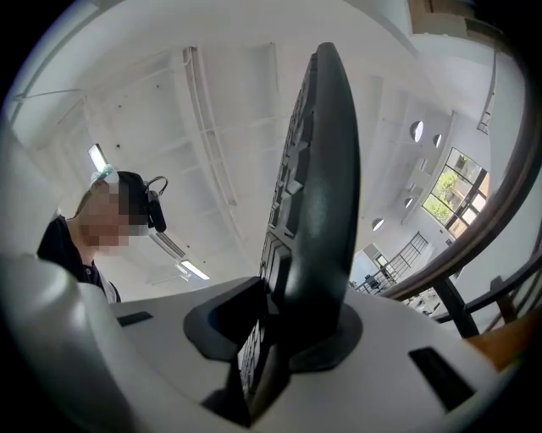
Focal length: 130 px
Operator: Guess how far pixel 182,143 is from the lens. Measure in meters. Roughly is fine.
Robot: 1.60m
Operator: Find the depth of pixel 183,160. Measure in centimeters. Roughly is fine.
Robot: 177cm
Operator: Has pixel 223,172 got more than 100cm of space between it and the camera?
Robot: Yes
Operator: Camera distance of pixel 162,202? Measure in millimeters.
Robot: 2047mm
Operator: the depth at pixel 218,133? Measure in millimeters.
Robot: 1761mm
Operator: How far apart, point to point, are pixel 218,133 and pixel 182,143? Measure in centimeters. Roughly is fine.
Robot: 60cm
